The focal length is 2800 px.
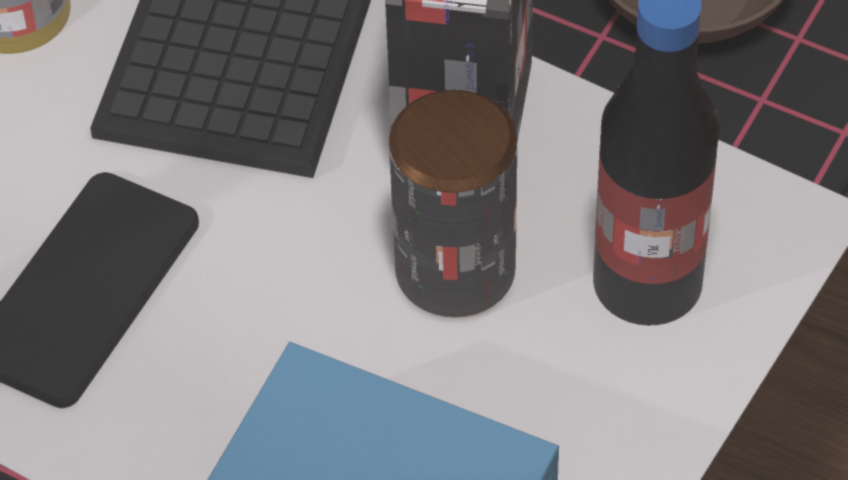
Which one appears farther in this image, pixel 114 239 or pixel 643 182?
pixel 114 239

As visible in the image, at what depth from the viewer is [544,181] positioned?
1567 millimetres

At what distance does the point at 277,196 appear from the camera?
156.4 centimetres

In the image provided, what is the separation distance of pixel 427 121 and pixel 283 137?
0.498ft

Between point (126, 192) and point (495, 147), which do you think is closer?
point (495, 147)

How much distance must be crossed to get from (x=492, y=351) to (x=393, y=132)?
14.2 centimetres

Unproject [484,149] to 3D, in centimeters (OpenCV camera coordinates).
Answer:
(3.1, -4.6, 142.7)

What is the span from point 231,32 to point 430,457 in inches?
13.45

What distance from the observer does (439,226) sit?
144.3 centimetres

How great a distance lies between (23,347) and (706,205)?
1.221 feet

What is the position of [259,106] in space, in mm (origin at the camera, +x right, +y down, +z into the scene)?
(-93, -75, 1580)

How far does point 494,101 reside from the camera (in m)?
1.450

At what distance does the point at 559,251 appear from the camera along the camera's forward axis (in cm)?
153.9

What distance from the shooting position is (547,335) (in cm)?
150.7

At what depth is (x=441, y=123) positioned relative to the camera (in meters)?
1.438

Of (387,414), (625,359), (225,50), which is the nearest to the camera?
(387,414)

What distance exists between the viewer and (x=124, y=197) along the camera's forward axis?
1.556 metres
